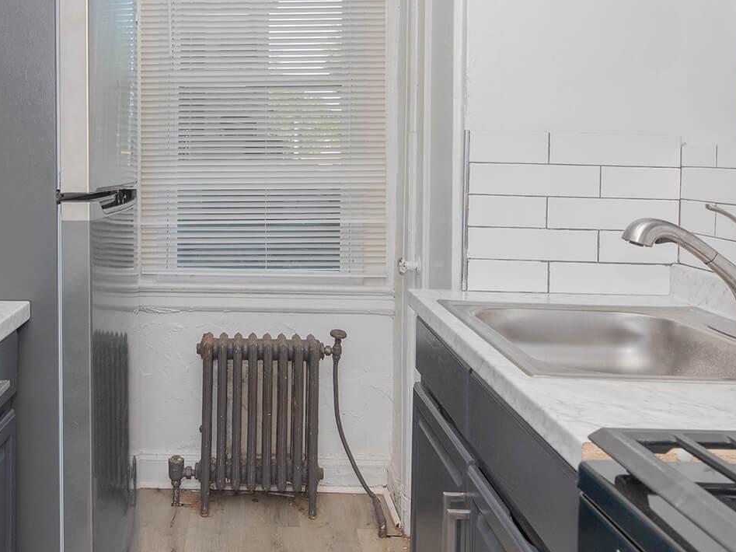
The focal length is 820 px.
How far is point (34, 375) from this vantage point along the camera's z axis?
1790 millimetres

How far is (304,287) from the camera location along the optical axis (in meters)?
3.15

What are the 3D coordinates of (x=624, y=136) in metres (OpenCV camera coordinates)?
(0.61, -0.36, 2.16)

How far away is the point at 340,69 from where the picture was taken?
308 cm

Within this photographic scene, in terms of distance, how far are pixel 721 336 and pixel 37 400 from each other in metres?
1.41

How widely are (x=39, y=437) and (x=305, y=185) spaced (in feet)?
5.18

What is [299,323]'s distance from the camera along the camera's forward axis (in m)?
3.18

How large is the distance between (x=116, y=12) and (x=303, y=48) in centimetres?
115

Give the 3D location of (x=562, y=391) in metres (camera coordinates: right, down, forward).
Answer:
(0.26, 0.16, 1.25)

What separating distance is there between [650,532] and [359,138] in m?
2.50

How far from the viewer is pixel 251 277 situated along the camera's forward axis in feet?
10.2

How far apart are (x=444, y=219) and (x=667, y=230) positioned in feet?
2.97

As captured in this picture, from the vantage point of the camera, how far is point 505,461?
138cm

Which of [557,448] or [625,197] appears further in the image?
[625,197]

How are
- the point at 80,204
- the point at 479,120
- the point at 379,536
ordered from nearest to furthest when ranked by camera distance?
the point at 80,204 < the point at 479,120 < the point at 379,536

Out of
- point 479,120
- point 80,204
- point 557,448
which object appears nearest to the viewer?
point 557,448

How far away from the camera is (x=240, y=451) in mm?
3018

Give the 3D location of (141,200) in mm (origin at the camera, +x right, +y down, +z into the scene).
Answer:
(-869, -290, 3025)

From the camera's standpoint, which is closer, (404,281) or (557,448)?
(557,448)

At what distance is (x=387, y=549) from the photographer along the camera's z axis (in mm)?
2853

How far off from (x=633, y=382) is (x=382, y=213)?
1.92 meters

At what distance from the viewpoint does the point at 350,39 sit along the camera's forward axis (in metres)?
3.07
